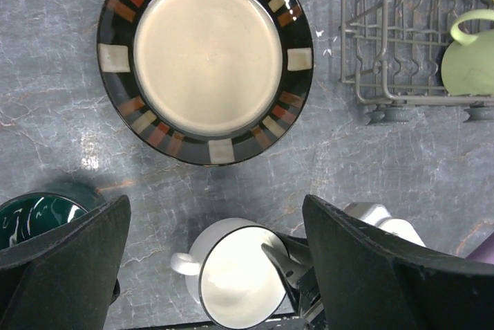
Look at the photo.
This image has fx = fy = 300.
### Assuming the lens faces north, is the white mug at (234, 284) west or east of the green mug at (39, 210)?
east

### Explaining to a person looking back at the camera: is the light-green mug at (475, 63) on their left or right relative to the white mug at (234, 284)?
left

### Pushing the light-green mug at (475, 63) over toward the green mug at (39, 210): right or left, camera view?
left

